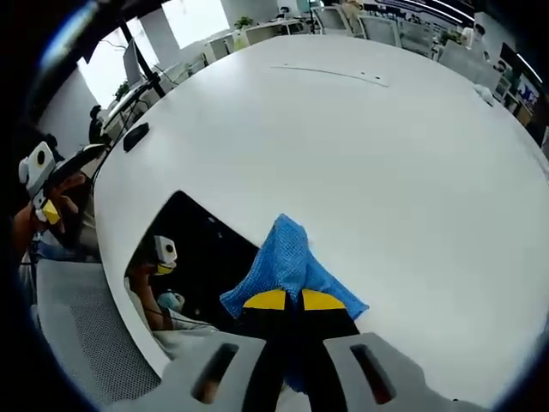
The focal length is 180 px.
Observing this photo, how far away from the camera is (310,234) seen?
150 millimetres

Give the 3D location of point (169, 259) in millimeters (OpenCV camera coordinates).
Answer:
(-121, 54, 159)

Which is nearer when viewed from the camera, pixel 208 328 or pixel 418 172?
pixel 208 328

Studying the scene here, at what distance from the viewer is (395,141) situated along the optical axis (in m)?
0.183

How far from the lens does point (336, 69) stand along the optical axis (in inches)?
12.24

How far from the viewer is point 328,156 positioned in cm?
18.6

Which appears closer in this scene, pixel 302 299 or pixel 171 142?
pixel 302 299

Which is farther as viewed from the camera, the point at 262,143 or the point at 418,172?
the point at 262,143

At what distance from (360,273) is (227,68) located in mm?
692

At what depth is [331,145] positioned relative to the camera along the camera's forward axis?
19.4 centimetres

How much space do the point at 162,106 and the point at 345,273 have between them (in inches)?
26.43

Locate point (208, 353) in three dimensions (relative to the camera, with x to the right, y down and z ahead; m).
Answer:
(-0.026, 0.051, 0.045)

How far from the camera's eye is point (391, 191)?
0.504ft

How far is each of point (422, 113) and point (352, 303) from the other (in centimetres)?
30.7

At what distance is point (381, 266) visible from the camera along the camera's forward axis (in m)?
0.125

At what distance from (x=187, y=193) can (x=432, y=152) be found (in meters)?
0.319

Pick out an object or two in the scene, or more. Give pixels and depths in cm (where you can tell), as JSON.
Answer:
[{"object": "blue cloth", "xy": [287, 261], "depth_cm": 10.5}, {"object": "grey mesh chair", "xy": [77, 342]}, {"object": "white table", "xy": [369, 146], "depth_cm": 18.5}]

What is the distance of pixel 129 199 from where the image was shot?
23.1cm
